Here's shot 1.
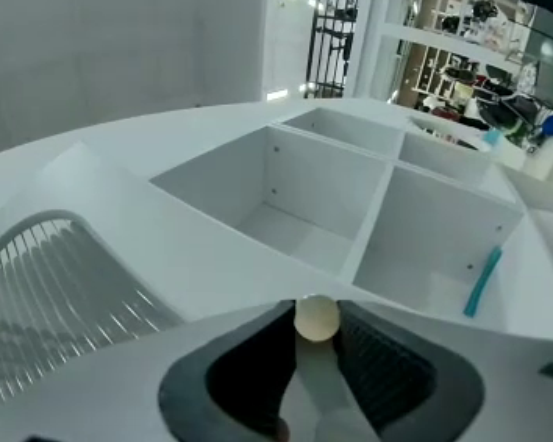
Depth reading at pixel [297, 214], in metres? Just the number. 0.7
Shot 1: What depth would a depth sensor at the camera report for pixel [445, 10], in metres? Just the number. 2.7
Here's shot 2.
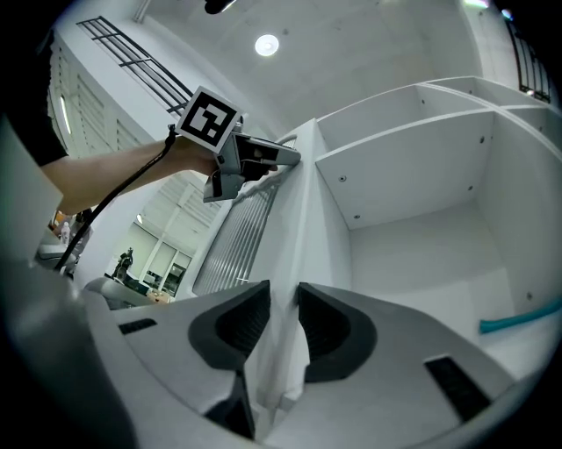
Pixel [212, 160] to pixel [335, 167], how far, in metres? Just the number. 0.2
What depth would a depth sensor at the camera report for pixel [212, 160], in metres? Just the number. 0.2
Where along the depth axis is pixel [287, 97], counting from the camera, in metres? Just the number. 3.3
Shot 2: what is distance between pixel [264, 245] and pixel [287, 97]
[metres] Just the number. 5.0
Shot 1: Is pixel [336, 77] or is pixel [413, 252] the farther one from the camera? pixel [336, 77]
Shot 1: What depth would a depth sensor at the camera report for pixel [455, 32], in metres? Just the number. 2.6
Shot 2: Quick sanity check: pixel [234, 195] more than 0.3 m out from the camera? Nope.
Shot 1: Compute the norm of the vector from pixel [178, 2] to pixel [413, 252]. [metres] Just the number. 5.4
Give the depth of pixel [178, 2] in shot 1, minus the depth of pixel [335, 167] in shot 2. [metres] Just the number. 3.0
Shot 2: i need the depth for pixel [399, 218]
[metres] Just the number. 0.3
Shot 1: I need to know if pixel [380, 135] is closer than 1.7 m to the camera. Yep.
